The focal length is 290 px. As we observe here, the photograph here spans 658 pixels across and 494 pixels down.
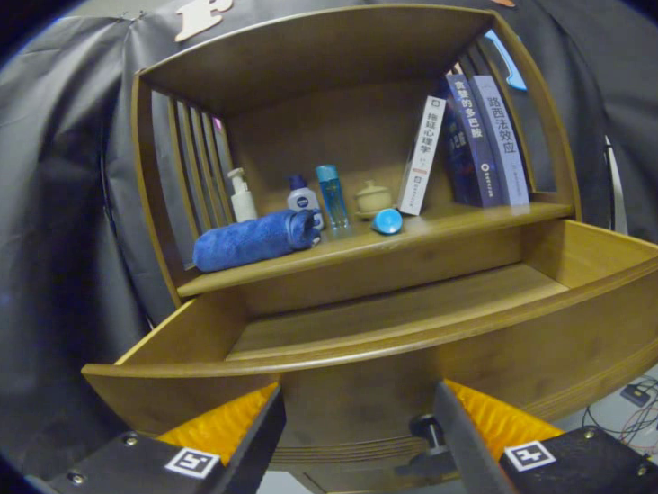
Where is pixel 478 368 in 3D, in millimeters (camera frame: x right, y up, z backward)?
(76, -71, -125)

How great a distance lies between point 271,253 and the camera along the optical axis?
0.380 metres

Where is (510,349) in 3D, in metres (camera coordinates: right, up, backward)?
(0.093, -0.059, -0.122)

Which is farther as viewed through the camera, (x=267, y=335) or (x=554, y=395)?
(x=267, y=335)

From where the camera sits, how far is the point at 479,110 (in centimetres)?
37.6

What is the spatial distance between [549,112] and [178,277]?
54.2cm

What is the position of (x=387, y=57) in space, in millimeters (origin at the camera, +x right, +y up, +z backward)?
(98, 434, -455)

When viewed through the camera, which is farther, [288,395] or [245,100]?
[245,100]

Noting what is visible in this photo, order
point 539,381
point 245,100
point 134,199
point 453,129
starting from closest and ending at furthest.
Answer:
point 539,381, point 453,129, point 245,100, point 134,199

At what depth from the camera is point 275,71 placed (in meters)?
0.453

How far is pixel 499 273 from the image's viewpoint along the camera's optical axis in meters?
0.408

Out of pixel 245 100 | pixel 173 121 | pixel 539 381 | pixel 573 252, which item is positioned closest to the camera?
pixel 539 381

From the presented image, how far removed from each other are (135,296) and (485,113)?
0.893 meters

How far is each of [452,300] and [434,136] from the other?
31.2cm

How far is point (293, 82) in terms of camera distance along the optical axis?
0.524 metres

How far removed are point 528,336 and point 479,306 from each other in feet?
0.788

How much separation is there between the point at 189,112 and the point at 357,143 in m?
0.371

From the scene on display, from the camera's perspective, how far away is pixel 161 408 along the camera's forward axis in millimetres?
149

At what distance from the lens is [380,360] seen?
0.127 metres

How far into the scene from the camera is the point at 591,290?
0.376ft

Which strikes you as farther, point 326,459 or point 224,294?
point 224,294

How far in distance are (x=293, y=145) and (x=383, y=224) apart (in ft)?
1.338

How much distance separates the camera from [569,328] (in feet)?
0.383
